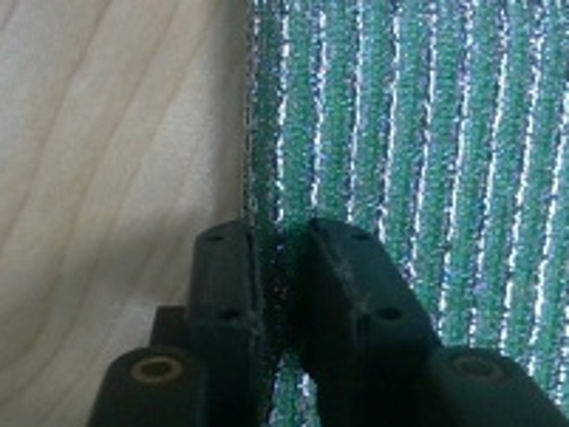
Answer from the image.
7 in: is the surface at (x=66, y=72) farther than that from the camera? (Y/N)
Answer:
N
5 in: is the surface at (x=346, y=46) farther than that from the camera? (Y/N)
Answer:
N
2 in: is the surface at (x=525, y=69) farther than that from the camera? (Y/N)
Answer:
Y
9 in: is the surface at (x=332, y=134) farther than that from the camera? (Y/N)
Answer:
N
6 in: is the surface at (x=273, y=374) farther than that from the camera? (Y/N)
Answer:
N
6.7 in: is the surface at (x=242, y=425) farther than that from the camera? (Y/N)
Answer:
N
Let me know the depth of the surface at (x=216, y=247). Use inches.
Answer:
That's 3.6 in.
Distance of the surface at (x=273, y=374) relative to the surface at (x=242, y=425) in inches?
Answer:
~1.1 in
